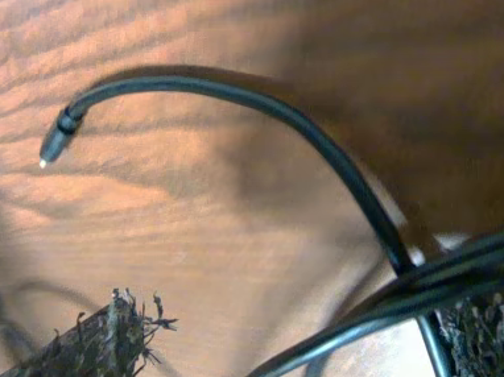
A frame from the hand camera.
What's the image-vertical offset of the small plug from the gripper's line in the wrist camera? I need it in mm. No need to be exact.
Offset is 17 mm up.

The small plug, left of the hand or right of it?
I'm going with left.

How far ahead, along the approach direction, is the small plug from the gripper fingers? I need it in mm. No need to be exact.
Looks like 86 mm.

